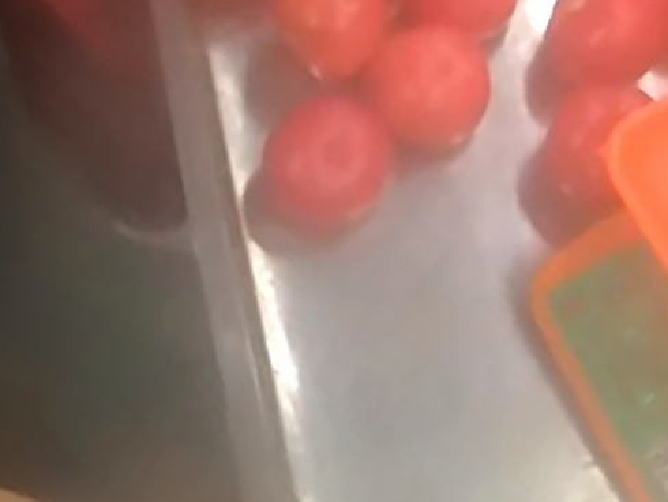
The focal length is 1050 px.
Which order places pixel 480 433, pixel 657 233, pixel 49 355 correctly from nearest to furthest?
pixel 657 233 < pixel 480 433 < pixel 49 355

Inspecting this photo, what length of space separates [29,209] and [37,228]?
3.0cm

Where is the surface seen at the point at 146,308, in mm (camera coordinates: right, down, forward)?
(-263, 81, 1506)

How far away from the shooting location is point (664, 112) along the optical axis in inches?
21.49

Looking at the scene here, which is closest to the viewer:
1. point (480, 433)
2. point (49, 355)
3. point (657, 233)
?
point (657, 233)

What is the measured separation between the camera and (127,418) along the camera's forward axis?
149.0 centimetres

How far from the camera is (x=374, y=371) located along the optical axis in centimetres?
62.6

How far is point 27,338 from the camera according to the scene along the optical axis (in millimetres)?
1542

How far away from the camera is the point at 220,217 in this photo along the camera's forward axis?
63.0 centimetres

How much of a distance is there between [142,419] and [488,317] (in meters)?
0.947

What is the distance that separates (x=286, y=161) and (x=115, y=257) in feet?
3.150

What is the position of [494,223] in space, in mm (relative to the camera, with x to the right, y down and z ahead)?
(98, -17, 634)

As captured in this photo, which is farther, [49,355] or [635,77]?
[49,355]

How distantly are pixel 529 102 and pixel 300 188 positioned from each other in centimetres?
16.3

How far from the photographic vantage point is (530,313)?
60.9cm

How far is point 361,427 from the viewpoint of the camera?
61.9cm

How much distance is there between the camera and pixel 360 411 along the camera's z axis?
0.621 m

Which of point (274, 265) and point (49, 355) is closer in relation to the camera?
point (274, 265)

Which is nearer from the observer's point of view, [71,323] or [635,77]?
[635,77]

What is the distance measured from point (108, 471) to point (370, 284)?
944 mm

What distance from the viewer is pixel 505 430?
612 mm

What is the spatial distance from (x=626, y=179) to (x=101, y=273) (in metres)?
1.100

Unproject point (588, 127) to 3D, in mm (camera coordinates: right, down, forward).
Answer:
(149, -72, 603)
